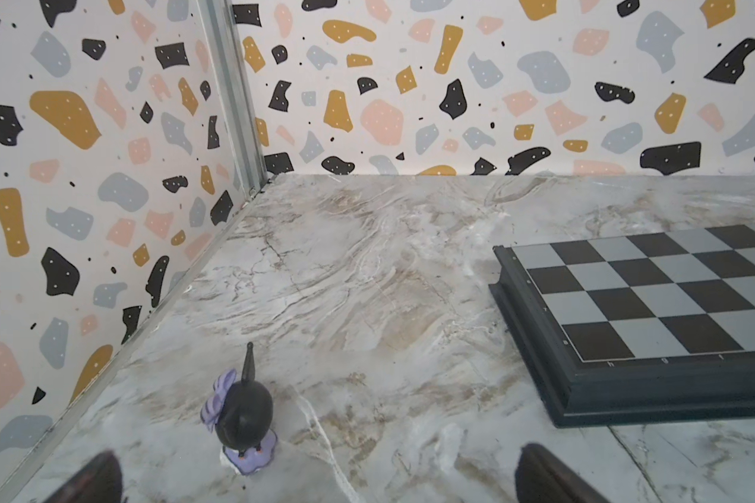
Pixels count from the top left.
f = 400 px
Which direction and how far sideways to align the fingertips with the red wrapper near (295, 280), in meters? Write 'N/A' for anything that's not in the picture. N/A
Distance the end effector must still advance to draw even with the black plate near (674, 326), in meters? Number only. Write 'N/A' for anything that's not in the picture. N/A
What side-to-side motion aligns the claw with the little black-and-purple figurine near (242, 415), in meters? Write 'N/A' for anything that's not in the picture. 0.039 to the left
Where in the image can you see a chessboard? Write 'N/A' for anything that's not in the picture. (705, 298)
